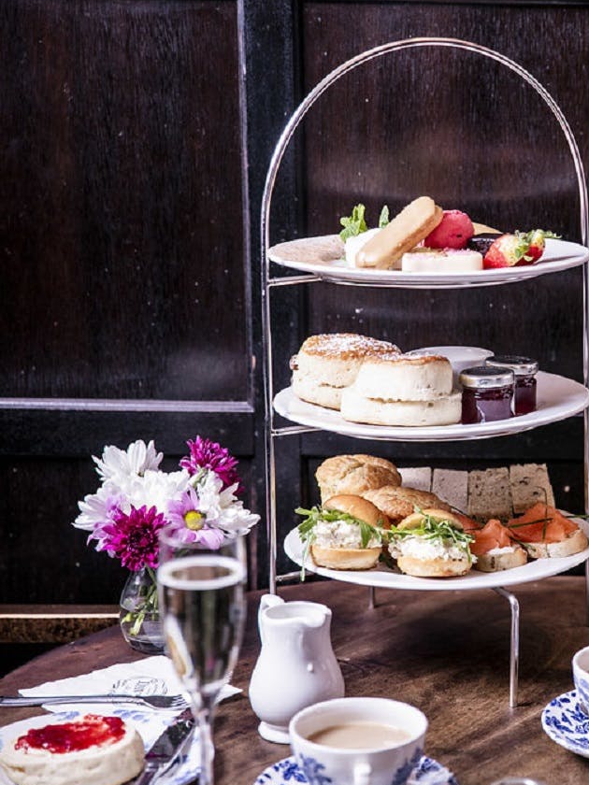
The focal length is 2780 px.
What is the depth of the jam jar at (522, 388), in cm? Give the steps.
Endpoints: (495, 355), (527, 414)
Physical size: about 5.3 cm
Size in the image = sqrt((527 - 495)^2 + (414 - 355)^2) = 67 px
Distance from the camera = focal length * physical size / size in the image = 2780 * 5.3 / 67 = 219.9 cm
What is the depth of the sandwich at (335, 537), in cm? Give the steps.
Endpoints: (297, 529), (385, 529)
Physical size: about 6.7 cm
Size in the image = 385 - 297 = 88 px
Distance from the camera = focal length * physical size / size in the image = 2780 * 6.7 / 88 = 211.7 cm
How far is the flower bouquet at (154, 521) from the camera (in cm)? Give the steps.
Endpoints: (151, 440), (151, 652)
Physical size: about 16.3 cm
Size in the image = 652 - 440 = 212 px
Distance from the camera = focal length * physical size / size in the image = 2780 * 16.3 / 212 = 213.7 cm
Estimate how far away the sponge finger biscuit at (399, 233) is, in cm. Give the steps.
Endpoints: (360, 268), (432, 198)
Physical size: about 7.7 cm
Size in the image = sqrt((432 - 360)^2 + (268 - 198)^2) = 100 px
Distance from the camera = focal length * physical size / size in the image = 2780 * 7.7 / 100 = 214.1 cm
